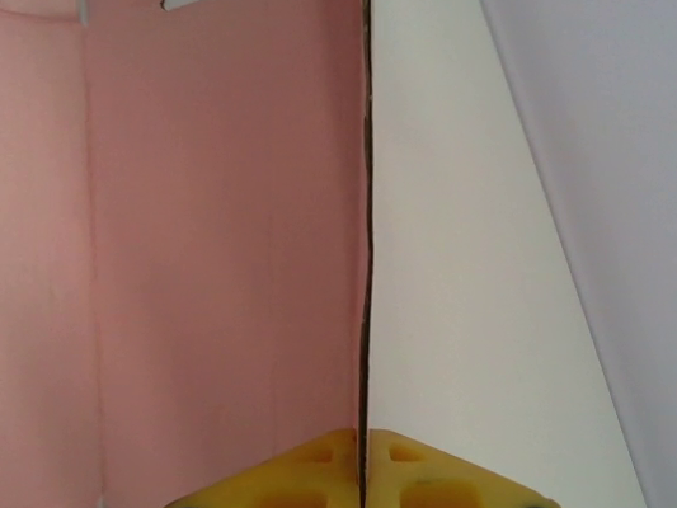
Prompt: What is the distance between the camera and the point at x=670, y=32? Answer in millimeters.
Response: 420mm.

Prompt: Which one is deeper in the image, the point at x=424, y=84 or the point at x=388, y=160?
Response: The point at x=424, y=84.

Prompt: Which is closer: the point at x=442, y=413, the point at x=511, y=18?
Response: The point at x=442, y=413.

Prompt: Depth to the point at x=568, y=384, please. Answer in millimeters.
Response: 409mm.

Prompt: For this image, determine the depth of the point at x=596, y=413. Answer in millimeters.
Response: 432mm.

